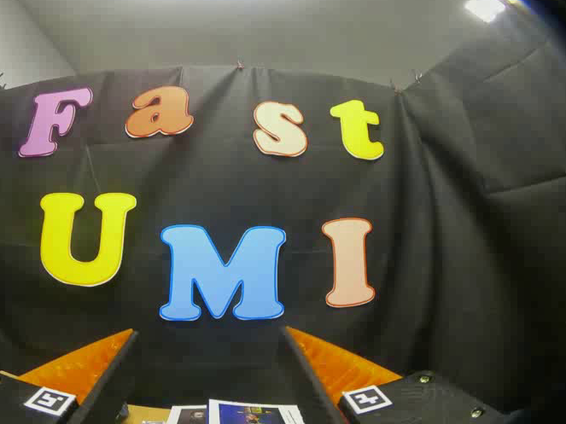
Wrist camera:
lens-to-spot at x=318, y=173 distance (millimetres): 846
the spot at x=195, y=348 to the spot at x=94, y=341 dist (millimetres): 311
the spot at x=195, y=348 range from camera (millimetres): 657
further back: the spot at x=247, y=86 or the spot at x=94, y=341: spot at x=247, y=86
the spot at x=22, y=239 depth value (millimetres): 612
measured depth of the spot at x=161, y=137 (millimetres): 781
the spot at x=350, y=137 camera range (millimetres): 912
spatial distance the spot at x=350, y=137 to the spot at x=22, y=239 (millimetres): 1174
